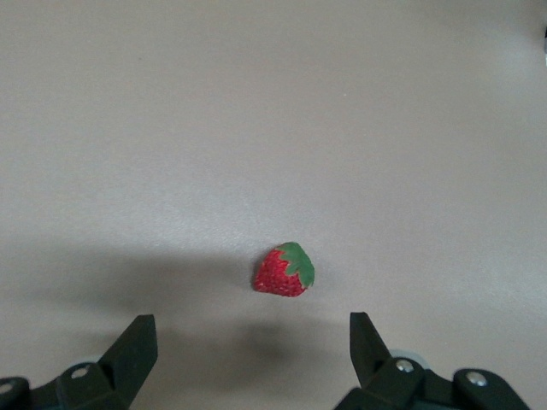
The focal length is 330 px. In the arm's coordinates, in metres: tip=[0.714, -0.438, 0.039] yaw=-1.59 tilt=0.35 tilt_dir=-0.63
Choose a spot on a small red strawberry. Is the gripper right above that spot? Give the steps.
Small red strawberry: at (285, 273)
Going straight down, the gripper lands at: (244, 314)
Error right in the picture ~ 0.021 m
Error up in the picture ~ 0.025 m
Picture right, in the arm's axes = (cos(yaw), sin(yaw)) = (cos(-1.59), sin(-1.59)) = (-0.019, -1.000)
Picture up, in the arm's axes = (-sin(yaw), cos(yaw)) = (1.000, -0.019)
Move = error right * picture right + error up * picture up = 0.021 * (-0.019, -1.000) + 0.025 * (1.000, -0.019) = (0.025, -0.021) m
Goal = tip + move = (0.714, -0.438) + (0.025, -0.021) = (0.739, -0.459) m
Distance to move = sqrt(0.025**2 + (-0.021)**2) = 0.033 m
Lined up (within 0.02 m)? 0.033 >= 0.02, so no
